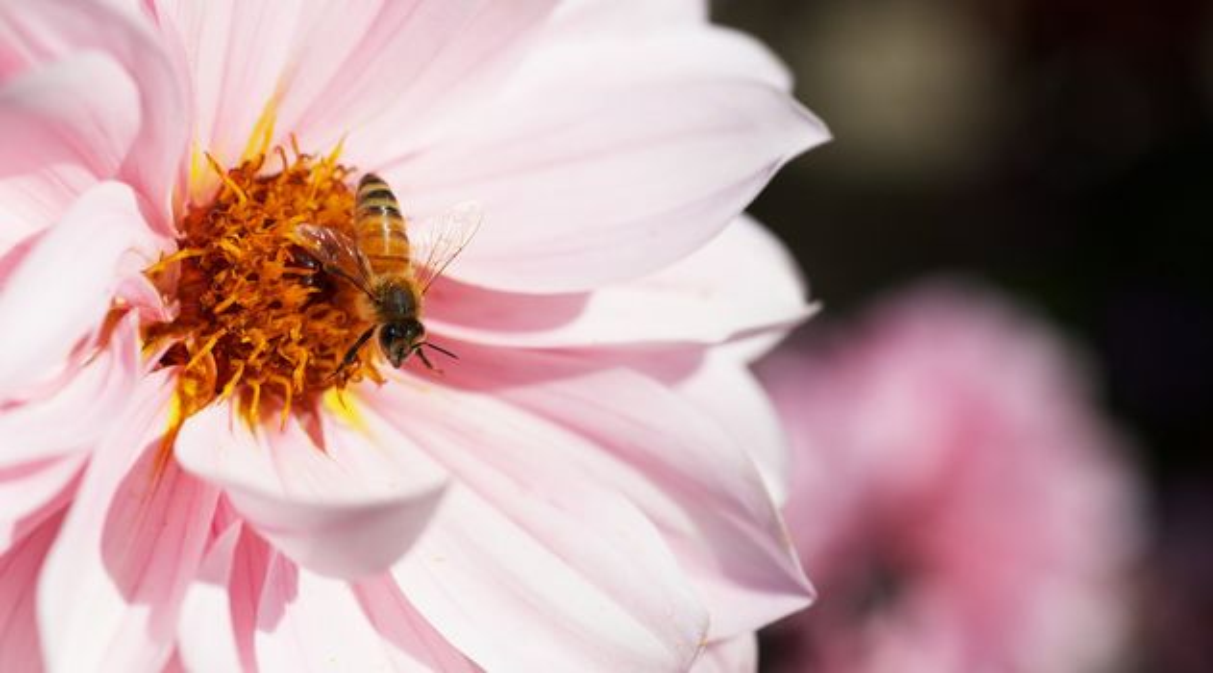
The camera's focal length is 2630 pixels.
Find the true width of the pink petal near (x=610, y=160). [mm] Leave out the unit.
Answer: 17
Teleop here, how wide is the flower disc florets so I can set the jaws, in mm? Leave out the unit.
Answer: 17
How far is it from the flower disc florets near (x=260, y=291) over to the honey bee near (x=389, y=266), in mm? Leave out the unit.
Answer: 9
